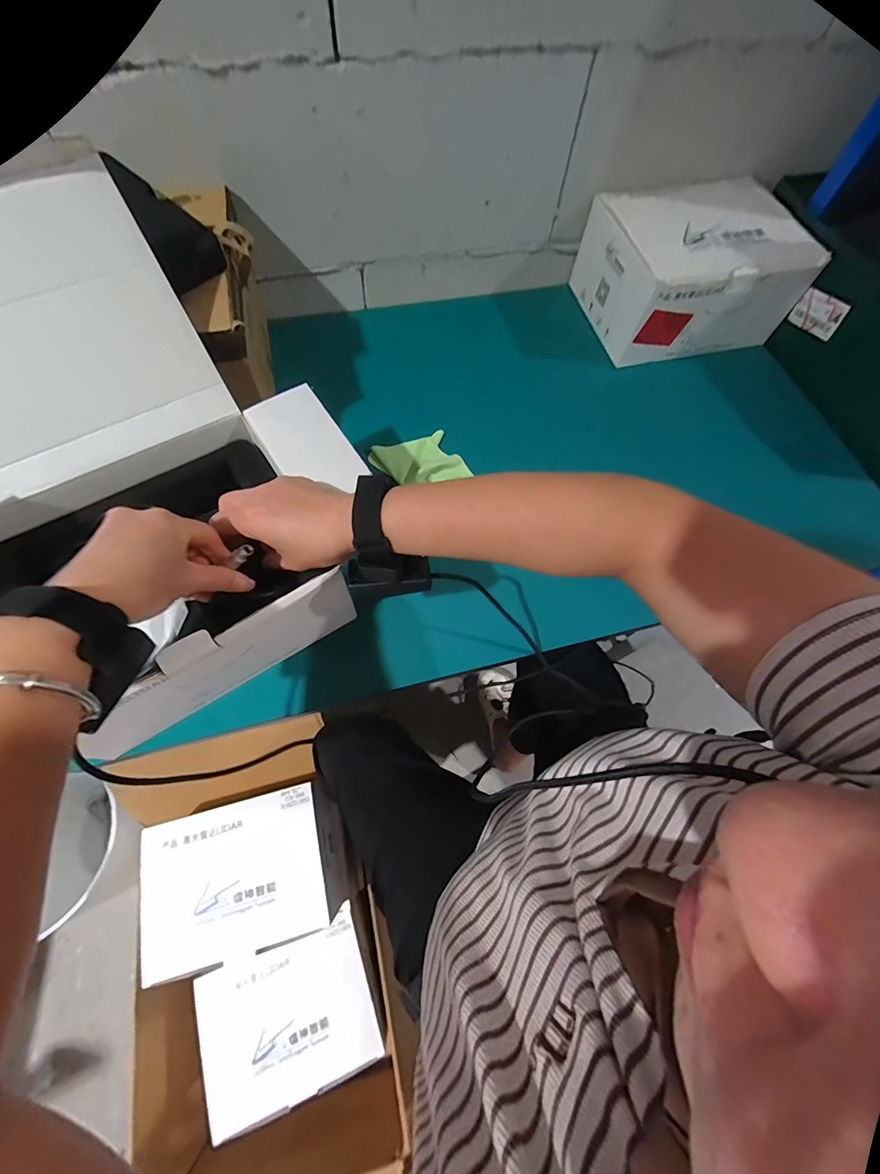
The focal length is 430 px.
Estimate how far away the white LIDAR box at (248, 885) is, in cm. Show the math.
Edge pixels: (139, 916), (347, 853)
Real span ≈ 37.0 cm
Apparent span = √((347 - 139)² + (916 - 853)²) = 217 px
Distance from the camera = focal length × real span / apparent span = 430 × 37.0 / 217 = 73.3 cm
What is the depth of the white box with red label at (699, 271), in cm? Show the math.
Edge pixels: (573, 263), (828, 262)
Real span ≈ 39.1 cm
Apparent span = √((828 - 573)² + (263 - 262)²) = 255 px
Distance from the camera = focal length × real span / apparent span = 430 × 39.1 / 255 = 65.9 cm
